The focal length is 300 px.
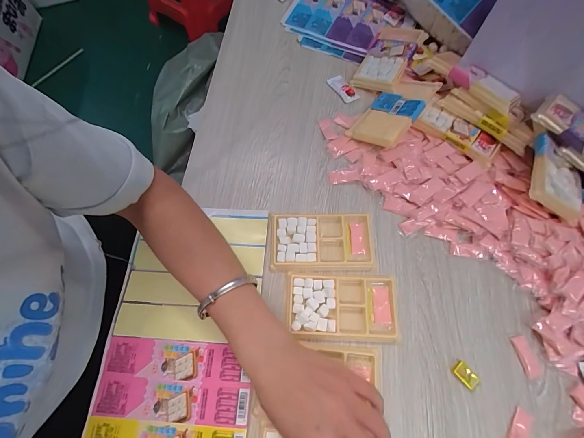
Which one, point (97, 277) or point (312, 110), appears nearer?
point (97, 277)

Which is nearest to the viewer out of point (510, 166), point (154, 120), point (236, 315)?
point (236, 315)

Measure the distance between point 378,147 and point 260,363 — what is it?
0.333 meters

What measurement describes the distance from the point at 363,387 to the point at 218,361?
0.160m

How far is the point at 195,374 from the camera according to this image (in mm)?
331

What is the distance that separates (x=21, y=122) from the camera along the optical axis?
7.84 inches

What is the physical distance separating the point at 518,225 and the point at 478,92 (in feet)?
0.667

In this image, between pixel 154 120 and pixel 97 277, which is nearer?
pixel 97 277

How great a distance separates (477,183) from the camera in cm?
40.6

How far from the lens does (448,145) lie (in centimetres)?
43.6

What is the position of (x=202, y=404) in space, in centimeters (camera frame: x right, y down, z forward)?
(-9.7, 20.1, 32.1)

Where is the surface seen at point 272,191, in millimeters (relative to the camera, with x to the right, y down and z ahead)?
(-28, -39, 421)

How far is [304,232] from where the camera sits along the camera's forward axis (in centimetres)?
39.1

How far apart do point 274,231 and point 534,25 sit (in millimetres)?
490

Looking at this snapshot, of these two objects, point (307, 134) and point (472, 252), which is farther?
point (307, 134)

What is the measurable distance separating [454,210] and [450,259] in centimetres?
6.6

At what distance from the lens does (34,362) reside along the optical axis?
233 millimetres

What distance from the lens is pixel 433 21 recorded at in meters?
0.516

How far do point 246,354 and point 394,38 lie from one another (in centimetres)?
56.2

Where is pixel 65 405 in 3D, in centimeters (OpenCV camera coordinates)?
(-26.4, 21.7, 34.4)

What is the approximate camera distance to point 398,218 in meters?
0.407

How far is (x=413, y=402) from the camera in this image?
328 mm

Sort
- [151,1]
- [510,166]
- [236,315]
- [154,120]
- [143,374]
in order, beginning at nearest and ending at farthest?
[236,315]
[143,374]
[510,166]
[154,120]
[151,1]
